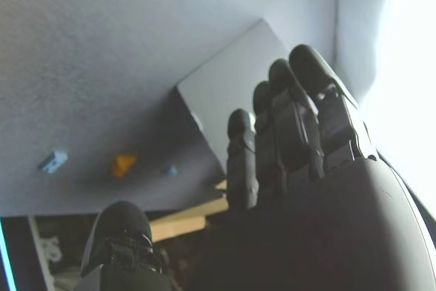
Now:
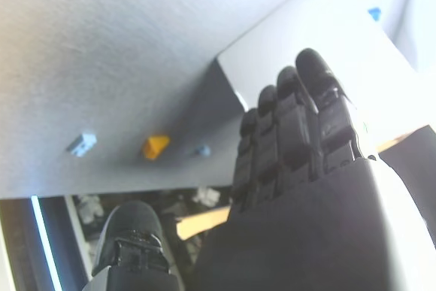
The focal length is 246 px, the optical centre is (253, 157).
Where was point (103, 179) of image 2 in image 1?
[71, 198]
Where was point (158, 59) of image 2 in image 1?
[125, 87]
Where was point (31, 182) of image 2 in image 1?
[1, 200]
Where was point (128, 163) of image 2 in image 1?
[96, 182]
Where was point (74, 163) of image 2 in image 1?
[45, 181]
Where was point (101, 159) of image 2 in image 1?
[71, 177]
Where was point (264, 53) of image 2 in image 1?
[214, 83]
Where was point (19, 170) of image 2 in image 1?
out of view
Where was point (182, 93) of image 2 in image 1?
[147, 116]
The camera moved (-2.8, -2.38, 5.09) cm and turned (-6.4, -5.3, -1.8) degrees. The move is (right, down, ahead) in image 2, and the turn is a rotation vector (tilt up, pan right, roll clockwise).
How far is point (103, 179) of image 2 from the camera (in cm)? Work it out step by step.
Match in image 1: (71, 198)
Lens distortion: small
Corrected for the turn = (71, 198) rotated by (6.4, 5.3, 1.8) degrees = (105, 164)
Shift in y = 164 - 179 = -15 px
Pixels from centre = 164 - 157 = 7 px
Depth = (focal length * move down - pixels from centre * move ahead) / shift = (246 * (-2.38) - 7 * 5.09) / (-15) = (-585.48 - 35.63) / (-15) = -621.11 / (-15) = 41.4 cm
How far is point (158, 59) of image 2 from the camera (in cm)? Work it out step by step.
Match in image 1: (125, 87)
Lens distortion: small
Corrected for the turn = (125, 87) rotated by (6.4, 5.3, 1.8) degrees = (151, 56)
Shift in x = 151 - 158 = -7 px, too small to triangulate
Depth by eye ~ 24.3 cm
